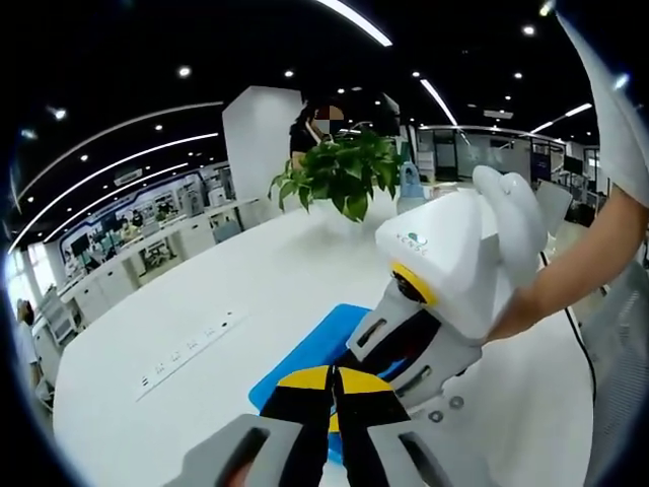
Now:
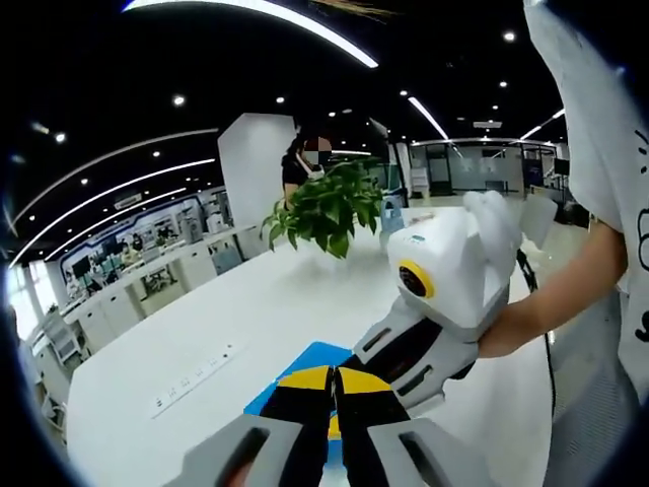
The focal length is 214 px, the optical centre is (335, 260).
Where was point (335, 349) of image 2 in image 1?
[361, 310]
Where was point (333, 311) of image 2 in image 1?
[351, 276]
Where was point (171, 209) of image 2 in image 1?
[172, 185]
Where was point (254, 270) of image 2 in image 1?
[258, 236]
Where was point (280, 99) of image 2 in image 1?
[288, 73]
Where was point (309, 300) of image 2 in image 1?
[322, 264]
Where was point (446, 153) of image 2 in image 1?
[454, 139]
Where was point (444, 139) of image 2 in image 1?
[453, 125]
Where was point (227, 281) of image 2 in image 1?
[228, 248]
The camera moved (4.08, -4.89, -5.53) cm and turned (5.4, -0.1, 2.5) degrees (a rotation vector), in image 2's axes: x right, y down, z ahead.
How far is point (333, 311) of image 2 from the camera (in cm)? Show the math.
Match in image 1: (351, 276)
Lens distortion: small
Without the rotation = (351, 276) rotated by (-5.4, 0.1, -2.5) degrees = (353, 296)
Disparity in x = 353 − 333 = 20 px
Pixels from centre = 353 − 335 = 18 px
Depth = (focal length × move right − pixels from centre × move ahead) / disparity = (214 × 4.08 − 18 × (-5.53)) / 20 = (873.12 − (-99.54)) / 20 = 972.66 / 20 = 48.6 cm
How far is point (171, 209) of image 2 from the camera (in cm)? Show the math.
Match in image 1: (172, 185)
Lens distortion: too large to triangulate
Depth ≈ 378.8 cm
